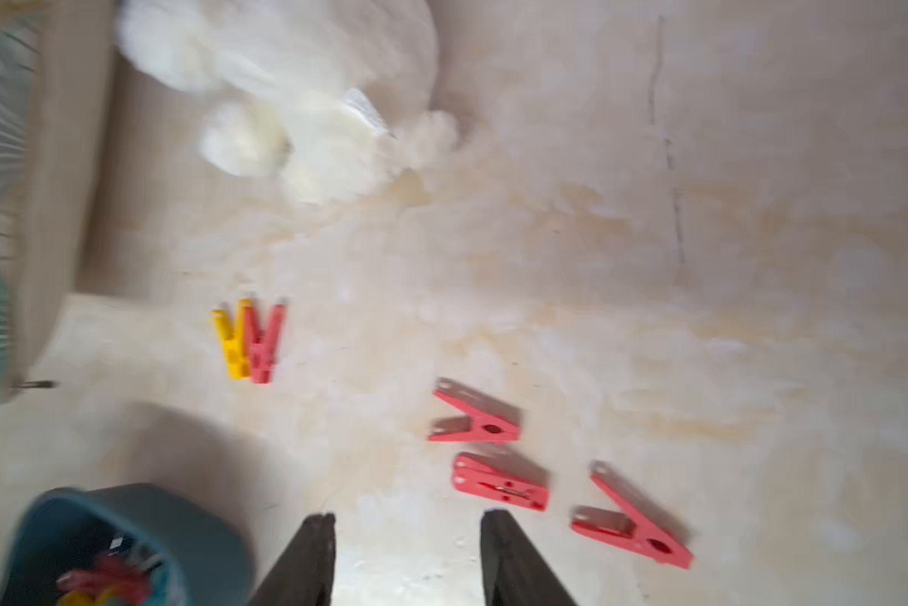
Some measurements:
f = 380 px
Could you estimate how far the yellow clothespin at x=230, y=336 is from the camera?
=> ~289 millimeters
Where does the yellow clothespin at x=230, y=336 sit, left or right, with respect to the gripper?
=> Left
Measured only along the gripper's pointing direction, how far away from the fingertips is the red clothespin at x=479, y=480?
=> ~92 millimeters
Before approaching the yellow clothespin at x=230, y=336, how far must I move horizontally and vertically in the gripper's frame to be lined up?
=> Left by 139 millimeters; down by 45 millimeters
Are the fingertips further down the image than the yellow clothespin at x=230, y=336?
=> Yes
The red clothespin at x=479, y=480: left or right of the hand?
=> Right
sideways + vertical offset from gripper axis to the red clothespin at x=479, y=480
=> Right by 38 millimeters; down by 77 millimeters
